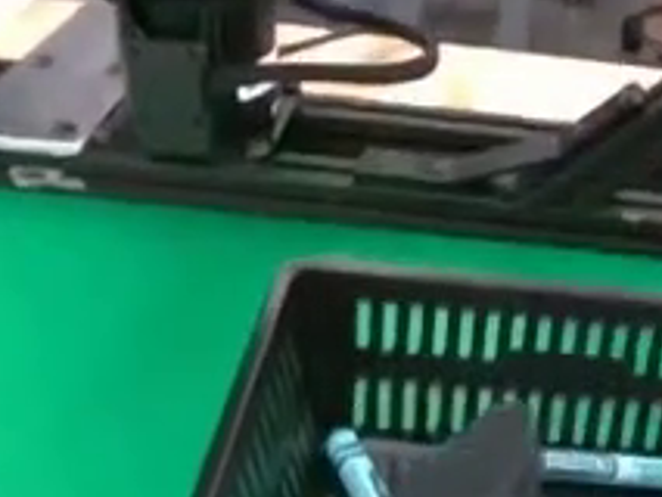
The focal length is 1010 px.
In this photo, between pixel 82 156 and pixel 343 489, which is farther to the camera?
pixel 82 156

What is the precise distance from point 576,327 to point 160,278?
0.15m

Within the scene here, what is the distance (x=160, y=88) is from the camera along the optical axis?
36.5 centimetres

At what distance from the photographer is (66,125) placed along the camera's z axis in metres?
0.39

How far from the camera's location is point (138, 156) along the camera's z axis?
38.4cm

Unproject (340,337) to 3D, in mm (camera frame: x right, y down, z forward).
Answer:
(3, 23, 265)

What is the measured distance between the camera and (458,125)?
0.40m

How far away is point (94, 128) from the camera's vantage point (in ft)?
1.28

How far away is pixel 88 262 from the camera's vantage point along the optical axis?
1.172 feet

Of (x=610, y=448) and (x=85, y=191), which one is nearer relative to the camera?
(x=610, y=448)

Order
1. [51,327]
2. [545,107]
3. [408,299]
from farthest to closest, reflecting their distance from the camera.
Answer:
[545,107] > [51,327] > [408,299]

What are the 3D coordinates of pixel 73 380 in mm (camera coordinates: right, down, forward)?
(-72, 38, 309)

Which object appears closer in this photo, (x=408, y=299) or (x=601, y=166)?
(x=408, y=299)

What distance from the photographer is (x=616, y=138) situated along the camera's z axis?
0.34 m

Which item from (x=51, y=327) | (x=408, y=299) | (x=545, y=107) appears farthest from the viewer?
(x=545, y=107)

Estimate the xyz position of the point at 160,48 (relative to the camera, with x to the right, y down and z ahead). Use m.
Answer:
(-0.055, -0.067, 0.356)

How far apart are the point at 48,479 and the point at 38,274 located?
0.299 ft

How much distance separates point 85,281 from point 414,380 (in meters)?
0.13

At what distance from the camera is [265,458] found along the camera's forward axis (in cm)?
23.0

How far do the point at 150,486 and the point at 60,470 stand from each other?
0.03m

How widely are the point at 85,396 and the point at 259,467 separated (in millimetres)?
94

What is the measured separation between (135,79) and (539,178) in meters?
0.14

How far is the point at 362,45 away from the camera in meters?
0.42
